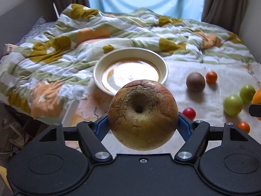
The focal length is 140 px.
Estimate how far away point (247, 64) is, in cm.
44.3
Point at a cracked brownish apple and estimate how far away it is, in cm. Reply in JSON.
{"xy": [143, 115], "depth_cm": 11.0}
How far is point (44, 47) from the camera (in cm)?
74.2
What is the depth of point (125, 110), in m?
0.113
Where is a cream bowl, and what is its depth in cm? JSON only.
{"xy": [163, 63], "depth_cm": 37.8}
